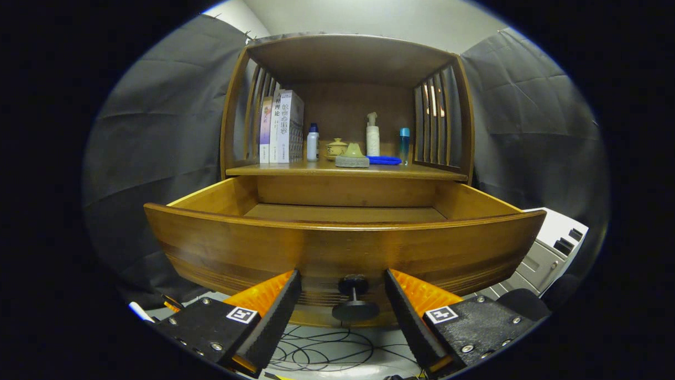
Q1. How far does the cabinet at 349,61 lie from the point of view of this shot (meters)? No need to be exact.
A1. roughly 0.40 meters

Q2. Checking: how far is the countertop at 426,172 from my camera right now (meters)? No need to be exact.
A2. roughly 0.35 meters

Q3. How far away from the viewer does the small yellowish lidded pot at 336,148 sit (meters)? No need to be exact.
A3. roughly 0.53 meters

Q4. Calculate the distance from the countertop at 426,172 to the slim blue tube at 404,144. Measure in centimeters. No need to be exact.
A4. roughly 25 centimeters

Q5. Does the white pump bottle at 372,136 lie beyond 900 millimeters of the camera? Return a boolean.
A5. false

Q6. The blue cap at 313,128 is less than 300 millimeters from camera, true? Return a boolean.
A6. false

